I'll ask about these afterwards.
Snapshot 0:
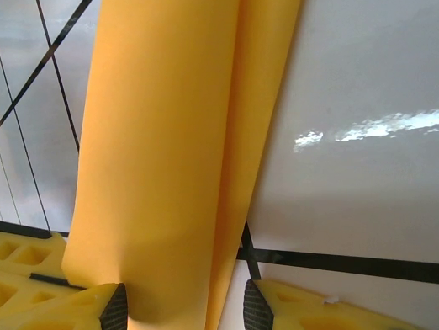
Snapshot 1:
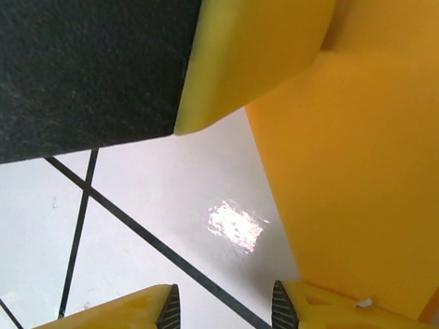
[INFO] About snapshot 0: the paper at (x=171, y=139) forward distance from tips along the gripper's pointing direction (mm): 11
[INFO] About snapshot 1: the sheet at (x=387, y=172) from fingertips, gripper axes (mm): right 35; up 35; forward 3
